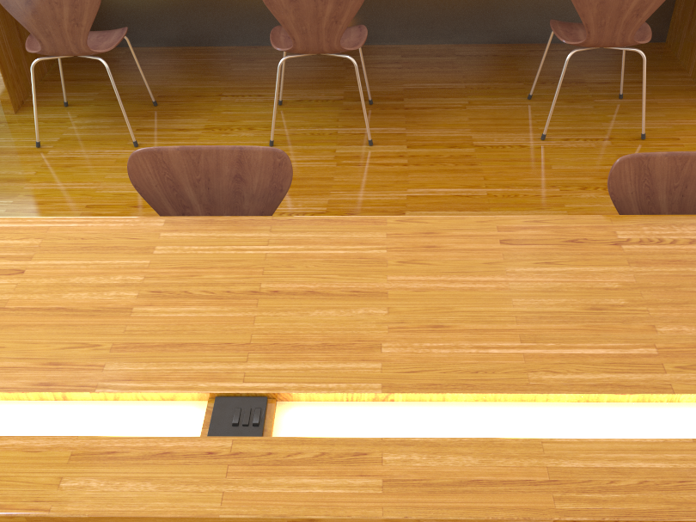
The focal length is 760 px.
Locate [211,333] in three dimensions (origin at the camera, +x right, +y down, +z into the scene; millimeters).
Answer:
(-254, 135, 1426)

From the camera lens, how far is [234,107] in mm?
3417

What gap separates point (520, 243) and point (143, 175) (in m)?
0.89

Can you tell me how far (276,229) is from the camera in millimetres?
1675

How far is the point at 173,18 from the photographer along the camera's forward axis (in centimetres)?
386

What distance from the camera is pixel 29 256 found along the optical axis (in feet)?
5.32

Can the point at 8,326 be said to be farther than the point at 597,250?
No

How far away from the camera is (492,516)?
1113mm

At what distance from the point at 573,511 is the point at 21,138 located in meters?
2.87

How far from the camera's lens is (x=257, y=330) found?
1.43 m

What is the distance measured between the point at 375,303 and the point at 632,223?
62 cm

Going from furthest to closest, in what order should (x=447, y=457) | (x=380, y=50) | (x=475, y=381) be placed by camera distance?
1. (x=380, y=50)
2. (x=475, y=381)
3. (x=447, y=457)

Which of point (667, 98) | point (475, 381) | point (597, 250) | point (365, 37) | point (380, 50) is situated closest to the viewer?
point (475, 381)

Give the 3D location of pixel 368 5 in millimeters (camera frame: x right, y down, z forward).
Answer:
(101, -1272, 3785)

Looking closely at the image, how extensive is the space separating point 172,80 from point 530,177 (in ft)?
5.87

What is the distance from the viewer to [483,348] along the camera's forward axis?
1.38 metres

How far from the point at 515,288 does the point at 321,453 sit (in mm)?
537

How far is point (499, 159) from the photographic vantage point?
302 centimetres

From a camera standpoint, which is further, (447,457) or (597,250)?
(597,250)

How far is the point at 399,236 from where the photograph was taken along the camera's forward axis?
5.40 ft

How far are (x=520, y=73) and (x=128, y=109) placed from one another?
6.00 feet

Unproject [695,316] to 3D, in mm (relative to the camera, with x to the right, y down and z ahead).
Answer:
(654, 105, 1427)
